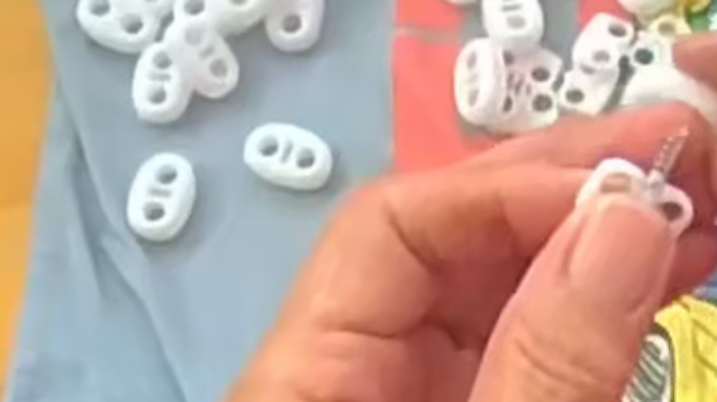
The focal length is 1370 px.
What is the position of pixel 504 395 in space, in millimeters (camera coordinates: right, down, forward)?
(23, 30, 212)

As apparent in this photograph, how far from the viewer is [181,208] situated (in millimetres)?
350

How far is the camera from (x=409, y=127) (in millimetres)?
353

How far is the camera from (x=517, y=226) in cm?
22.8

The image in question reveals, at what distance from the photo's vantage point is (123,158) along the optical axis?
35.8 centimetres

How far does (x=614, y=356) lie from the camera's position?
0.701ft

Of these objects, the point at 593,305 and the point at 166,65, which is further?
the point at 166,65

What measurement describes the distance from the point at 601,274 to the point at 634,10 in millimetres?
156

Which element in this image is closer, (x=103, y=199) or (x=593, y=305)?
(x=593, y=305)

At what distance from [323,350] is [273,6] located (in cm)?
15.8

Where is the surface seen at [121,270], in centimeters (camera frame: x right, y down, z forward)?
(-5.9, 1.7, 34.8)

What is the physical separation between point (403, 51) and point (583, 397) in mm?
170

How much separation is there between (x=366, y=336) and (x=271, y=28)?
0.504 ft

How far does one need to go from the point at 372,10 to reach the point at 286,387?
0.544 feet

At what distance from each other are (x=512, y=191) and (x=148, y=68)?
6.29 inches

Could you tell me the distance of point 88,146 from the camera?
1.180 feet

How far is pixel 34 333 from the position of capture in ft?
1.130

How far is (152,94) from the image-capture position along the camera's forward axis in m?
0.361

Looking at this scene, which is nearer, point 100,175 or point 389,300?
point 389,300

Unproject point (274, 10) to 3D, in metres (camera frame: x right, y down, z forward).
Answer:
(-0.022, -0.050, 0.364)

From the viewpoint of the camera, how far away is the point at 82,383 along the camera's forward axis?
339mm
